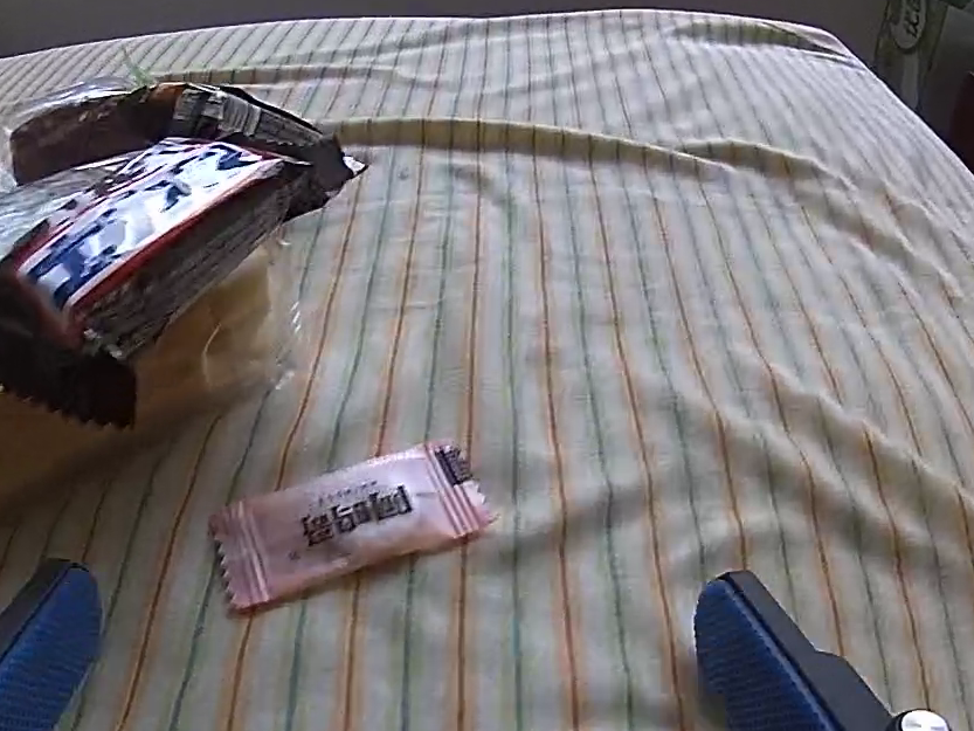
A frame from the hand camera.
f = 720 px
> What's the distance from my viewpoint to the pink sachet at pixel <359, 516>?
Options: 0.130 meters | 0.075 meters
0.130 meters
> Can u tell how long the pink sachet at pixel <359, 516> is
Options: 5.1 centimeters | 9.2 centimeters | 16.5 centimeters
5.1 centimeters
